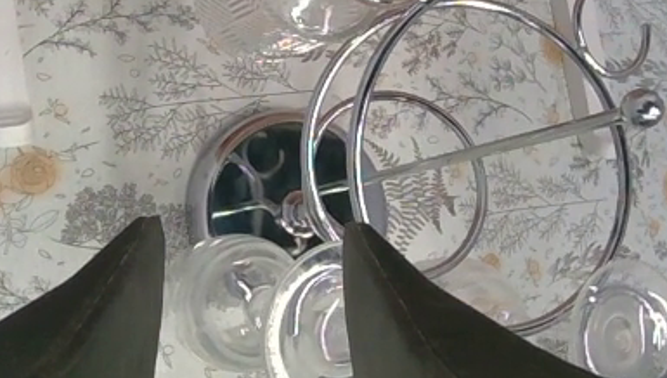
| the surface at <563, 104> compared to the surface at <94, 9>, nearer | The surface at <94, 9> |
| camera-to-surface at <252, 344> distance | 35.8 cm |
| depth difference (the surface at <113, 117> farther than the surface at <87, 292>) | 37.5 cm |
| sensor-to-surface at <9, 70> distance | 42.9 cm |
| 3D distance between the surface at <18, 169> and the surface at <94, 9> | 11.7 cm |
| range the surface at <563, 104> to the surface at <113, 117> | 39.2 cm |
